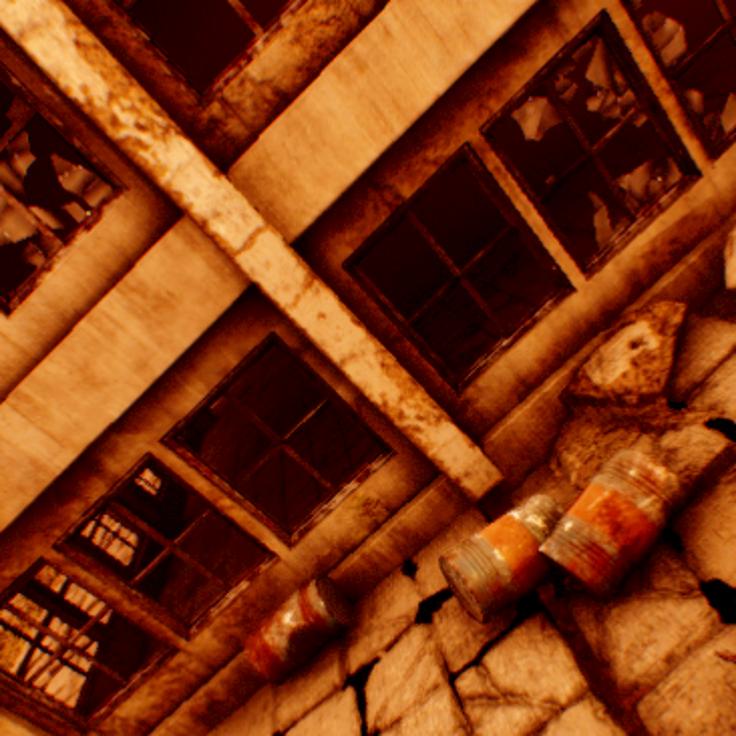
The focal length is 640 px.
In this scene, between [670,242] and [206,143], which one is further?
[670,242]

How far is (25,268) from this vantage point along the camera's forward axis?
14.3 metres

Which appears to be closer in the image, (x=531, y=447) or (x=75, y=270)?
(x=75, y=270)

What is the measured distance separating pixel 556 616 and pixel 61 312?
4384 mm

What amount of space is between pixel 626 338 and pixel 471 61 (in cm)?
251

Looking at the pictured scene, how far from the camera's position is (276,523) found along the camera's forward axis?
5.95 metres

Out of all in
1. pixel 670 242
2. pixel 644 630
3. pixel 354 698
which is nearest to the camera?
pixel 644 630

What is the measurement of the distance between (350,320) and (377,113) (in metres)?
1.52

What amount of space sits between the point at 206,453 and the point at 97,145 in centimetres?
989

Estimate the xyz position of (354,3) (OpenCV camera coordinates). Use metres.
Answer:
(-0.08, -2.54, 4.96)

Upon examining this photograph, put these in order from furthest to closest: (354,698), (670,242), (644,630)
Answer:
(670,242)
(354,698)
(644,630)

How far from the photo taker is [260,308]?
5.38 meters

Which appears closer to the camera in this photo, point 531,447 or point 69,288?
point 69,288

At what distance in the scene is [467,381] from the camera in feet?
19.1

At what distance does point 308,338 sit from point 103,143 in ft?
6.54

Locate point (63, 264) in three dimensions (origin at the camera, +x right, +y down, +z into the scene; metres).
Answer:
(-2.29, -0.74, 5.10)

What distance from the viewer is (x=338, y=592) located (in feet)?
19.1

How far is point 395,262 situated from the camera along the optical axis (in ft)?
42.8

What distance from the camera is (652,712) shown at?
3.33 m

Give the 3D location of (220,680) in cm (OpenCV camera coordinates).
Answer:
(-145, 310, 606)

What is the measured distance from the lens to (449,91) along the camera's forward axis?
17.0 ft

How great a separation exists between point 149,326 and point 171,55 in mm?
8288

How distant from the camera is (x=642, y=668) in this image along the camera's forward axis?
3546mm
